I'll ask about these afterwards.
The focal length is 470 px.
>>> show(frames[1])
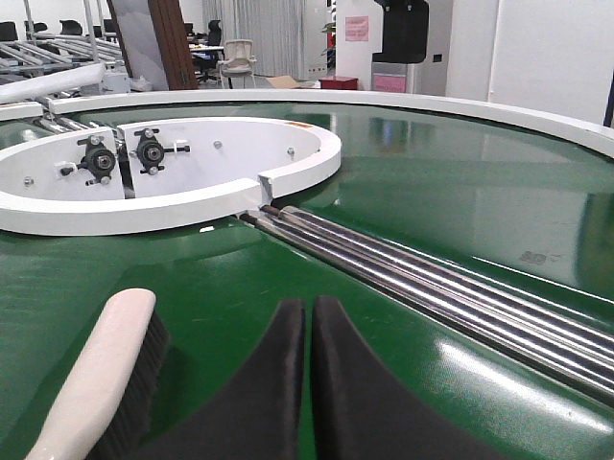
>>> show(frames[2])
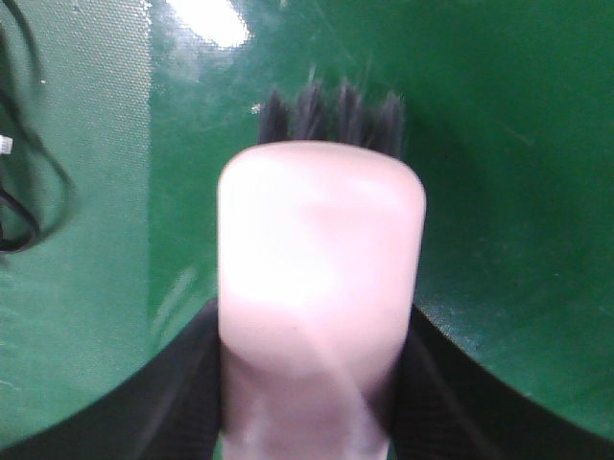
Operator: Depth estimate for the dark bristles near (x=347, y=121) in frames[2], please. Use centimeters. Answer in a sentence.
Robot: Along the camera's viewing axis, the dark bristles near (x=347, y=121) in frames[2] is 16.1 centimetres out.
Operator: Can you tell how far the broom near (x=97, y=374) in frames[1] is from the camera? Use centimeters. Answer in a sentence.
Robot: Relative to the camera, the broom near (x=97, y=374) in frames[1] sits at a depth of 27.8 centimetres.
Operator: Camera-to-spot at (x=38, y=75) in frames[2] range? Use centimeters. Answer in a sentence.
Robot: The spot at (x=38, y=75) in frames[2] lies at roughly 17.7 centimetres from the camera.
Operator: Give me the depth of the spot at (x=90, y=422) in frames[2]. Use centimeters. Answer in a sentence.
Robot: The depth of the spot at (x=90, y=422) in frames[2] is 6.9 centimetres.
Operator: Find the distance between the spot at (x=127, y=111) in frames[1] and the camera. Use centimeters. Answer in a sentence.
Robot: The spot at (x=127, y=111) in frames[1] lies at roughly 151.8 centimetres from the camera.
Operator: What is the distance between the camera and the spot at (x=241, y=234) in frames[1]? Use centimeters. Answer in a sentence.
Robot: The spot at (x=241, y=234) in frames[1] lies at roughly 60.0 centimetres from the camera.
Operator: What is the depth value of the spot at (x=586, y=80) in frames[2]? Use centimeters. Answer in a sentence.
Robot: The spot at (x=586, y=80) in frames[2] has a depth from the camera of 16.2 centimetres.
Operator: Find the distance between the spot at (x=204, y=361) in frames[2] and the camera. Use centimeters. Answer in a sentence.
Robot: The spot at (x=204, y=361) in frames[2] lies at roughly 9.7 centimetres from the camera.
